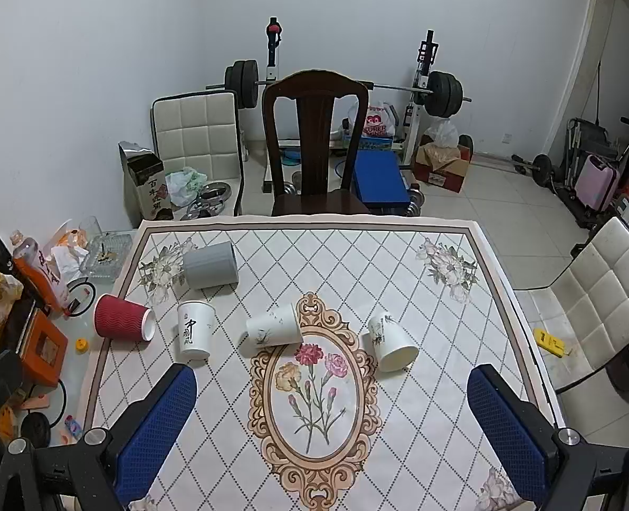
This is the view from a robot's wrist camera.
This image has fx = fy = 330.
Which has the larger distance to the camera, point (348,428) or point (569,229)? Point (569,229).
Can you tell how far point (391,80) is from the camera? 2.14 metres.
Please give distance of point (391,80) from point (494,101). 0.94 metres.
